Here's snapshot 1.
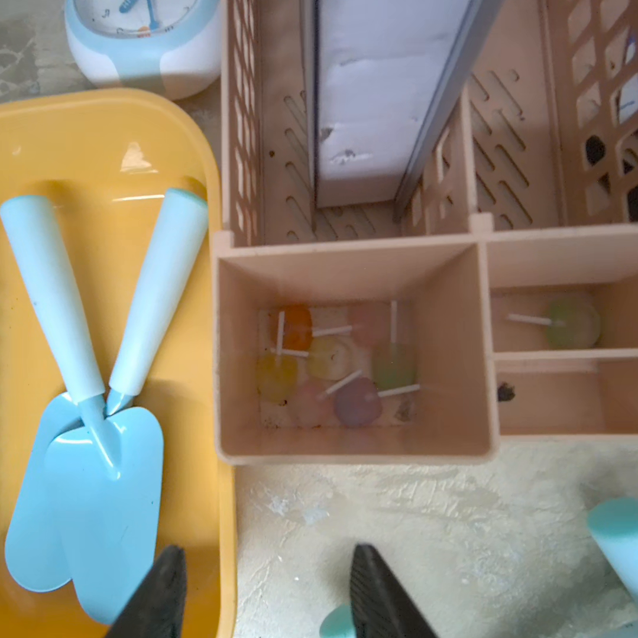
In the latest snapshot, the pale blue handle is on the left.
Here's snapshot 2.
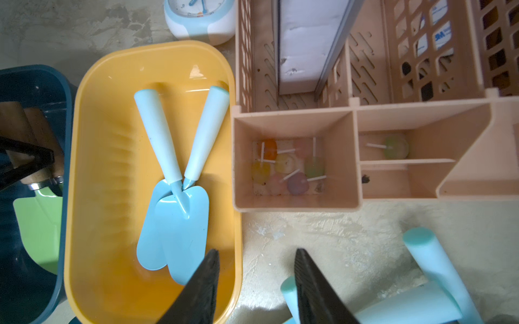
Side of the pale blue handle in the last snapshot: left.
